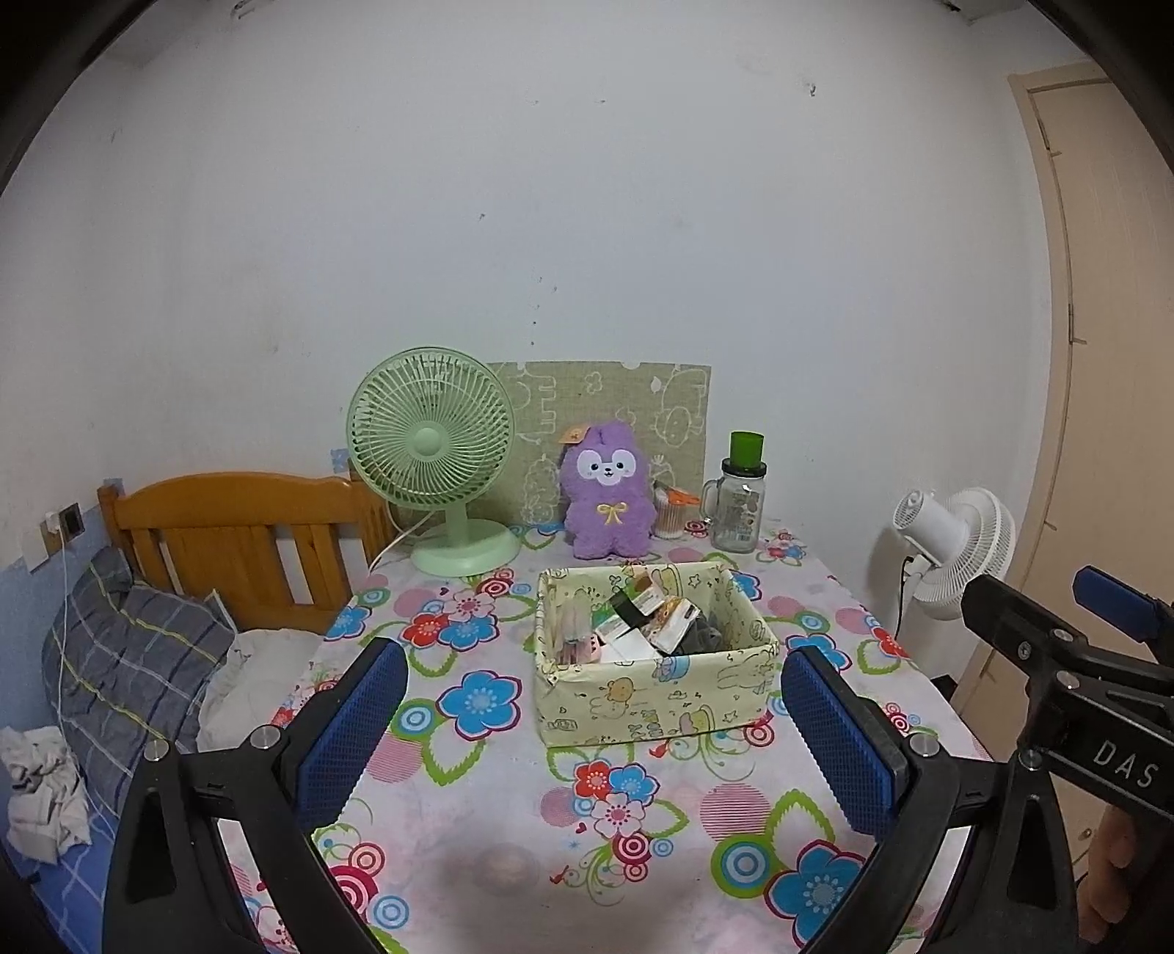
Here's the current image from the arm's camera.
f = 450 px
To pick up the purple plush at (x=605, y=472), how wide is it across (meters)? Something like 0.125 meters.
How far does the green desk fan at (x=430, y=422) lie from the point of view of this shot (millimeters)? Depth: 502 millimeters.
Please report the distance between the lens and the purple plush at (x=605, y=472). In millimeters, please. The purple plush at (x=605, y=472) sits about 683 millimeters away.
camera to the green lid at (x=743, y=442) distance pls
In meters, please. Depth: 0.644 meters.
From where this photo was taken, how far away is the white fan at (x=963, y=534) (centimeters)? I'd say 66.6 centimeters.
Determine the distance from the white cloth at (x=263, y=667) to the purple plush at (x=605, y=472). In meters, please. Straight line: 0.608 meters.
